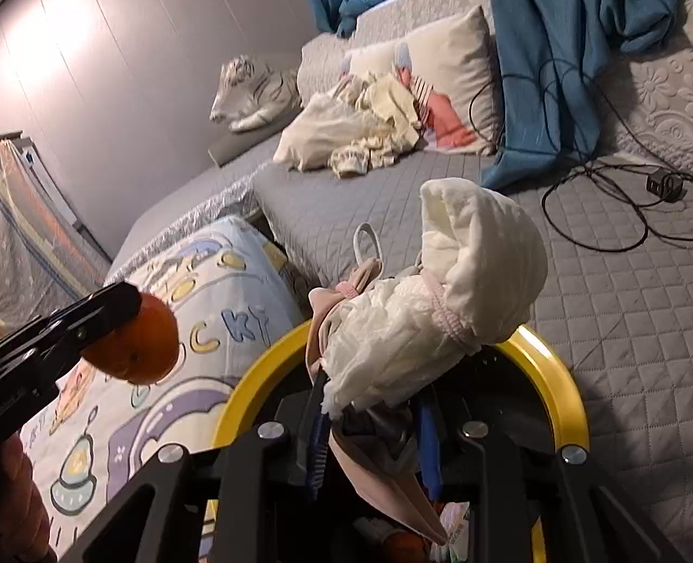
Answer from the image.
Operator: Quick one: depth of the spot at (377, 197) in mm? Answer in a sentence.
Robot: As far as I can tell, the spot at (377, 197) is 696 millimeters from the camera.
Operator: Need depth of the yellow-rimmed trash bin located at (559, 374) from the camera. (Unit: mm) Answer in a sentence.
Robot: The z-distance from the camera to the yellow-rimmed trash bin located at (559, 374) is 185 millimeters.
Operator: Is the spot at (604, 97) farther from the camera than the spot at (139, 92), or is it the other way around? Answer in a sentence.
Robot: Comparing how far the spot at (604, 97) and the spot at (139, 92) are from the camera, the farther is the spot at (139, 92).
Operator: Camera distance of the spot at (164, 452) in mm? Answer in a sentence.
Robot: The camera sees the spot at (164, 452) at a depth of 67 millimeters.
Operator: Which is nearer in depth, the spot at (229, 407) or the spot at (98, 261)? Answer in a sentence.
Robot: From the camera's viewpoint, the closer of the spot at (229, 407) and the spot at (98, 261) is the spot at (229, 407).
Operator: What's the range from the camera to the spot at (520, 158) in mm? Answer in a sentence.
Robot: In camera coordinates, the spot at (520, 158) has a depth of 511 millimeters.
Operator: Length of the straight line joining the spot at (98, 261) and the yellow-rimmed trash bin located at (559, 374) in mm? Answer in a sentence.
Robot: Taking depth into account, the spot at (98, 261) and the yellow-rimmed trash bin located at (559, 374) are 2390 millimeters apart.
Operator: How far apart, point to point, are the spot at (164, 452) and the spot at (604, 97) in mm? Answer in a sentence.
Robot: The direct distance between the spot at (164, 452) and the spot at (604, 97) works out to 762 millimeters.
